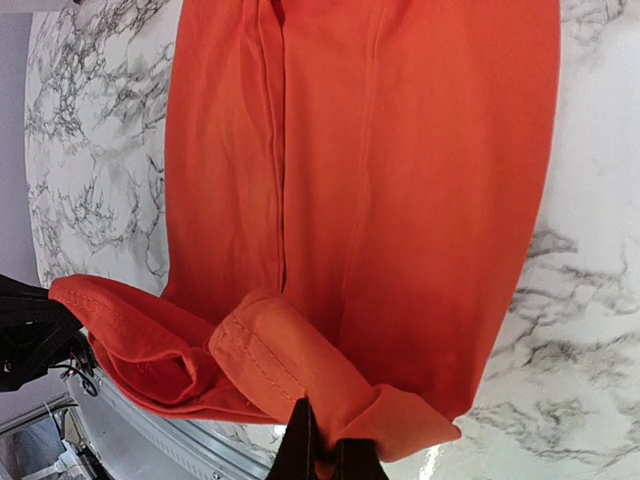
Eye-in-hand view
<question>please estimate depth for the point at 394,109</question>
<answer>about 14.1 cm</answer>
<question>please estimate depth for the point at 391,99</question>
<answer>about 14.0 cm</answer>
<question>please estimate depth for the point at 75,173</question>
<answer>about 34.9 cm</answer>
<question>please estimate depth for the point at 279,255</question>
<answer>about 18.9 cm</answer>
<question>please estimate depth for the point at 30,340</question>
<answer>about 15.3 cm</answer>
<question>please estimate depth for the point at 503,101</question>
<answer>about 11.7 cm</answer>
